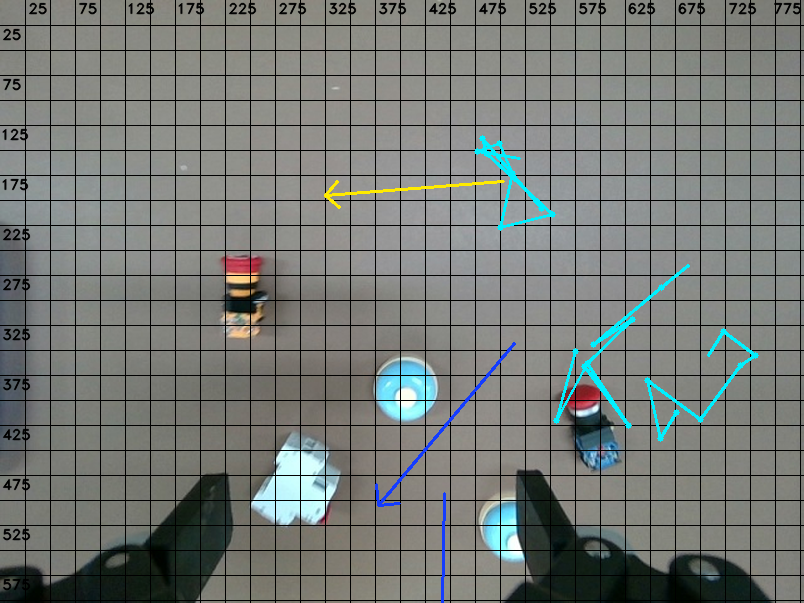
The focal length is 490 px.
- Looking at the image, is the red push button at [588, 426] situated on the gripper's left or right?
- That's right.
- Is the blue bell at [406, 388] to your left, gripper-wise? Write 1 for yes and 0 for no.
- 0
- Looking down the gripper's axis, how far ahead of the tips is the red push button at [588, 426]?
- Still 298 mm.
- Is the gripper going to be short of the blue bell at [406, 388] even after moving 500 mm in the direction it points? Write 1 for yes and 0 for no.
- 0
